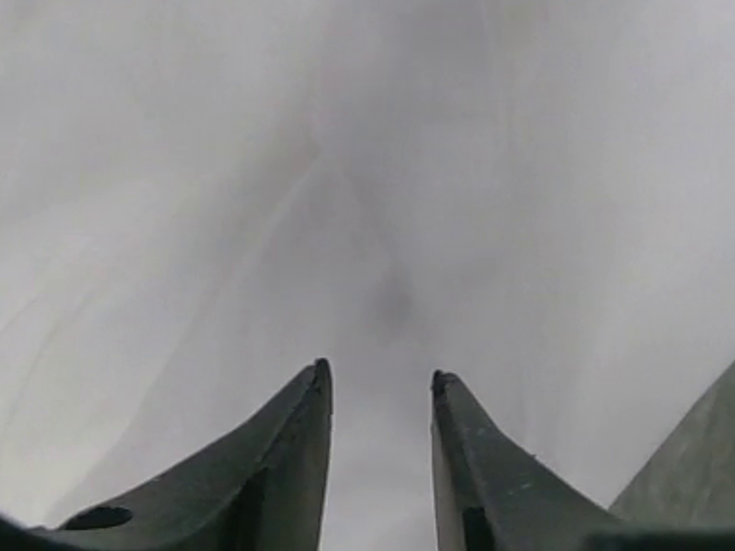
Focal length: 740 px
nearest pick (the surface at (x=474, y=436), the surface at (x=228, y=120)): The surface at (x=474, y=436).
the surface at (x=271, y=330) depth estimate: 208 mm.
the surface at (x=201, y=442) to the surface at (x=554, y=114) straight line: 135 mm.
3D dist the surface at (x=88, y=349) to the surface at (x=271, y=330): 50 mm.
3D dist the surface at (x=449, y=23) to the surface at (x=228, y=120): 63 mm.
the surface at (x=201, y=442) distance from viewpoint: 214 mm.
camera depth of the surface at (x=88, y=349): 206 mm.
